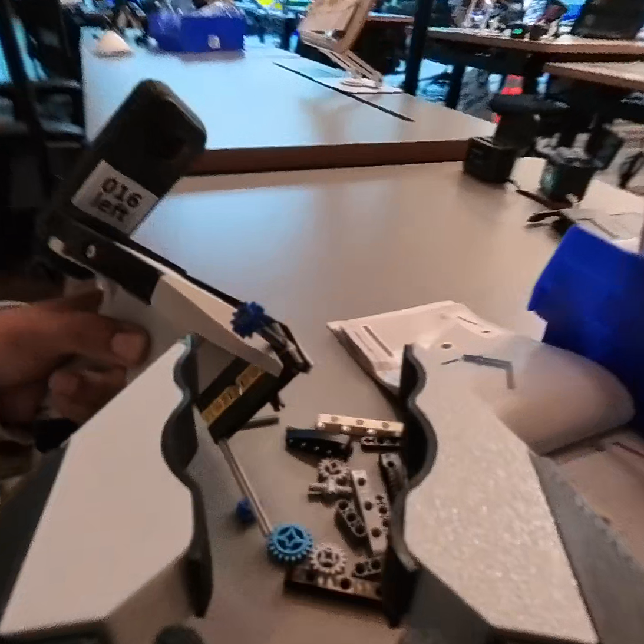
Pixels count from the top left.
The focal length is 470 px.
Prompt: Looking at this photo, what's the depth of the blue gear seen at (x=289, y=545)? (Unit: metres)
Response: 0.216 metres.

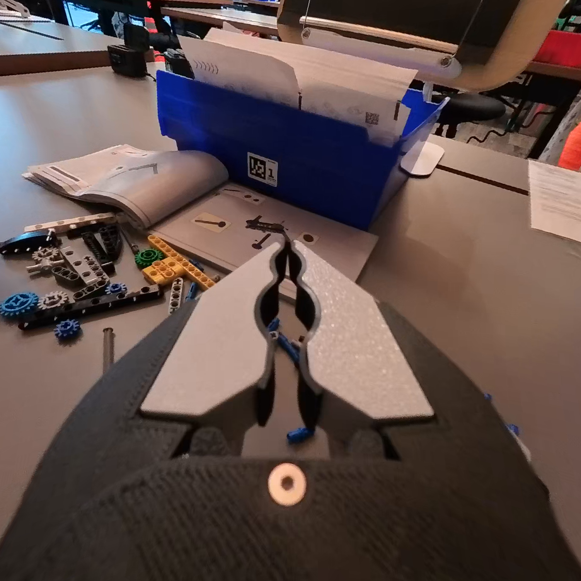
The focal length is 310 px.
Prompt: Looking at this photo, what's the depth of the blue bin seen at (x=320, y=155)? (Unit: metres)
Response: 0.288 metres.

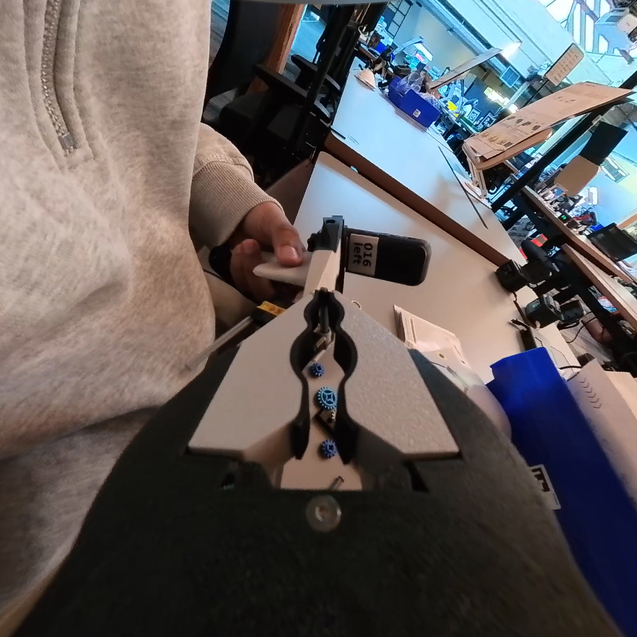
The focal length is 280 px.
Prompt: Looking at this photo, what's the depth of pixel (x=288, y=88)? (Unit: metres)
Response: 0.769 metres.

